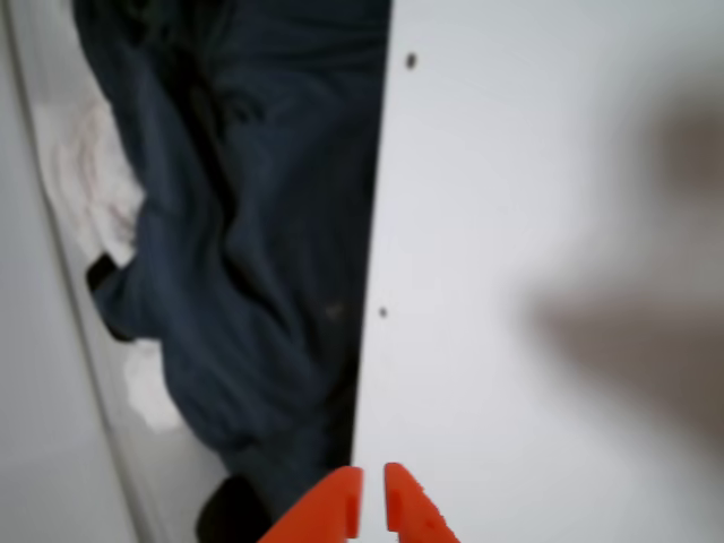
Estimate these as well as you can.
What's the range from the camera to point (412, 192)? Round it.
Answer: roughly 10 inches
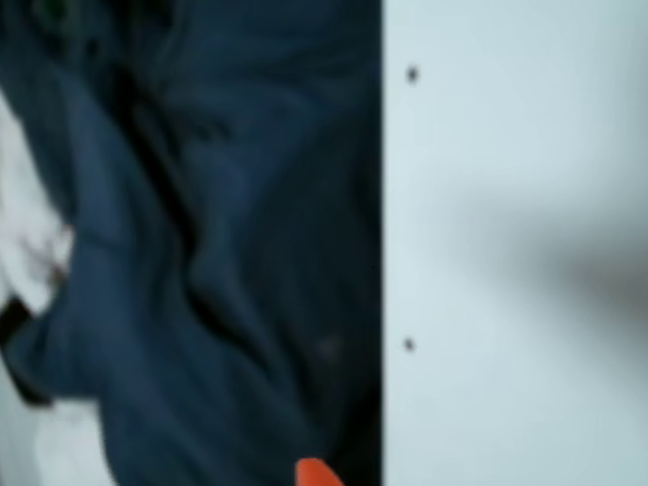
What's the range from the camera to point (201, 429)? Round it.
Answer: roughly 25 inches
